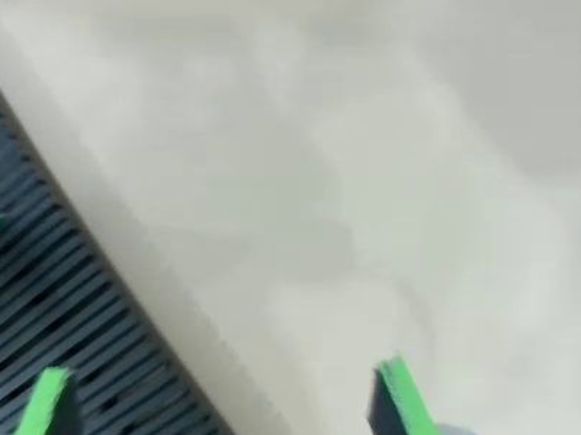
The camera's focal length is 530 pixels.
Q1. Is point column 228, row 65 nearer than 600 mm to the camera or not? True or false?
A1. True.

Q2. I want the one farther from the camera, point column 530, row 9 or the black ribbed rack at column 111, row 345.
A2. Point column 530, row 9.

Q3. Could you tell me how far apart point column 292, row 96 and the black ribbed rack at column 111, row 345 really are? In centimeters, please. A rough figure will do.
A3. 16 cm.

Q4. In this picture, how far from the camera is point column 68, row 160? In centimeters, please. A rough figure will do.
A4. 27 cm.

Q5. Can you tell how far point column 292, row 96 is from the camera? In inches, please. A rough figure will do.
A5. 11 in.

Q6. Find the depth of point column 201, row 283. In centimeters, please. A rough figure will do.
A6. 27 cm.

